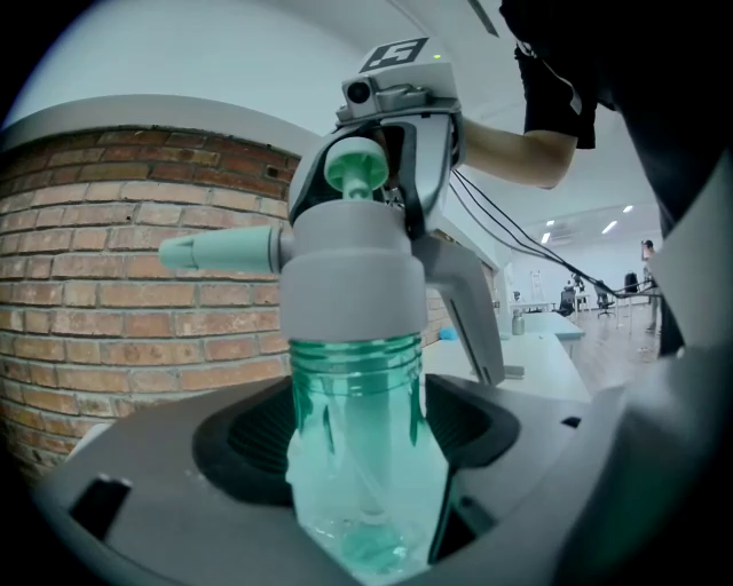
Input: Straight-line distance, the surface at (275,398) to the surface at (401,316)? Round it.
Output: approximately 6 centimeters
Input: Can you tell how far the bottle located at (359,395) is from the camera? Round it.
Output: approximately 6 centimeters
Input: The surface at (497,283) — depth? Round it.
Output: approximately 210 centimeters
